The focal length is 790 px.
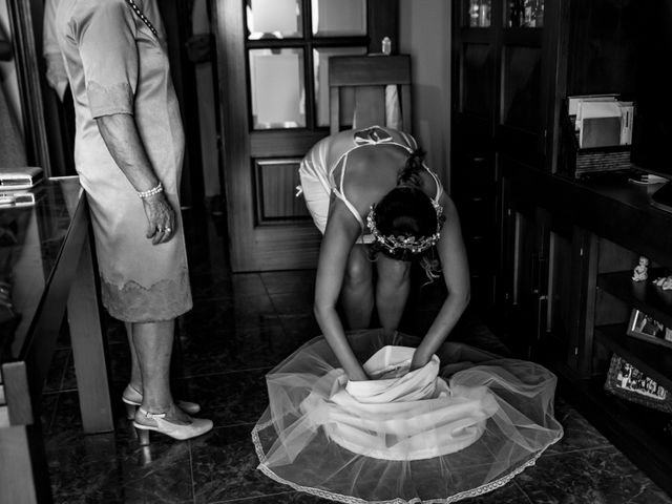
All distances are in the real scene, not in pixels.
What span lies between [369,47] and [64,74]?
167 cm

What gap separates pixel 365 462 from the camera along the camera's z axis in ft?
7.32

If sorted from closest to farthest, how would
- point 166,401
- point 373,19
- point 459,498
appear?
point 459,498, point 166,401, point 373,19

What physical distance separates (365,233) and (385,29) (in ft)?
5.39

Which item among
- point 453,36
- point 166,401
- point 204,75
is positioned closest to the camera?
point 166,401

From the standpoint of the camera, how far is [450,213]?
8.07ft

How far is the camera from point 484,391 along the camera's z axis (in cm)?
242

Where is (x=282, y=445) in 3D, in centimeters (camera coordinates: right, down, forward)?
(-15, 57, 231)

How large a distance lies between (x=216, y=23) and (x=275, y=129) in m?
0.59

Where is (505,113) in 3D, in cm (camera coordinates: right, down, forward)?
(63, -52, 296)

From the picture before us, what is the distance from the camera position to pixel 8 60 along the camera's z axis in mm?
3850

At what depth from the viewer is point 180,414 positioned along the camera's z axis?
8.18 ft

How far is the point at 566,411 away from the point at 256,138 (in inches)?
86.0

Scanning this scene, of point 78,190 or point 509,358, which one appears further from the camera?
point 509,358

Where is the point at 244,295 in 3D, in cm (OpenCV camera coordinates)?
(-45, 21, 388)

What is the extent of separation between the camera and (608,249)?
8.05 feet

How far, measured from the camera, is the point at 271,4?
3.91 m

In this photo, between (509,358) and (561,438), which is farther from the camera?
(509,358)

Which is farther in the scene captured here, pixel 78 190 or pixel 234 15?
pixel 234 15

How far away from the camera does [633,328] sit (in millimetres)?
2418

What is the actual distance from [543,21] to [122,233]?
149 cm

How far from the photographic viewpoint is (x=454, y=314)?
2.48 meters

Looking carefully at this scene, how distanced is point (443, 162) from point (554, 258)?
1359 millimetres
